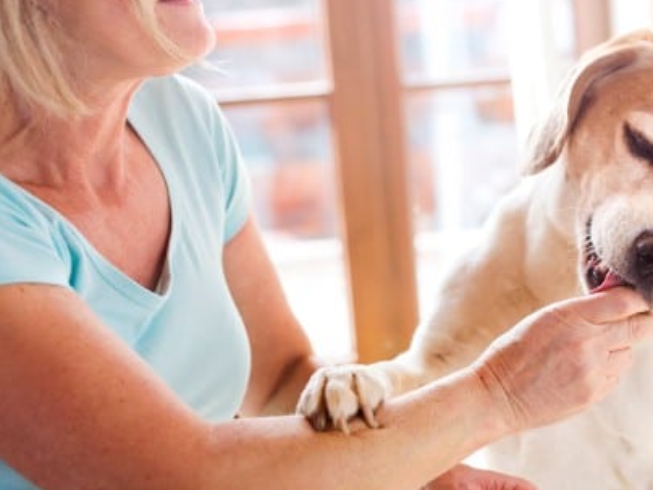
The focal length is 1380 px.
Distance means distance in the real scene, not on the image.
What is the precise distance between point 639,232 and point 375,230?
73.4 inches

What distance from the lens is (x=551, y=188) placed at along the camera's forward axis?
1.20 meters

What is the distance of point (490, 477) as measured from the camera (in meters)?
1.14

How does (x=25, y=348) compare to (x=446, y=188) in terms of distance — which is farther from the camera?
(x=446, y=188)

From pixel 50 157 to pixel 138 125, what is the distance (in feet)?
0.49

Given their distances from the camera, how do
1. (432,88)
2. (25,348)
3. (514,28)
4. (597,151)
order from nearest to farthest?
(25,348) → (597,151) → (514,28) → (432,88)

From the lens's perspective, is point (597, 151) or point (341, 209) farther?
point (341, 209)

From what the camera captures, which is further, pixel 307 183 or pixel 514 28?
pixel 307 183

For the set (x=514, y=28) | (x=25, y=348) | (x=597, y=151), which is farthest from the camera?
(x=514, y=28)

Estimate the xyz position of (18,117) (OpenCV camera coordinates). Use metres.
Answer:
(-0.24, -0.10, 1.10)

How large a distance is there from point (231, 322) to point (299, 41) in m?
1.72

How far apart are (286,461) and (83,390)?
14 centimetres

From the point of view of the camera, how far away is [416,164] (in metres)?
2.91

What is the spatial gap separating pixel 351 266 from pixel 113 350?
2.00m

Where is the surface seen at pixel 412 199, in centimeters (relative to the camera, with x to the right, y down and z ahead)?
(18, -10, 290)

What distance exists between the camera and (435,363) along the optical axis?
1.26m

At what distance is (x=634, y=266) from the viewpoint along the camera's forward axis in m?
1.02

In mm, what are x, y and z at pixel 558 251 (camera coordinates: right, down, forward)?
(204, 6, 1207)

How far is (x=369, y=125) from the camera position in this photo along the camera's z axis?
285 centimetres

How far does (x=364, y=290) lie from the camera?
2906mm

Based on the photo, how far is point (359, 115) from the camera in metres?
2.84

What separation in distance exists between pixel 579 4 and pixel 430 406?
2.03 metres

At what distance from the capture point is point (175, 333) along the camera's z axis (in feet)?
3.75
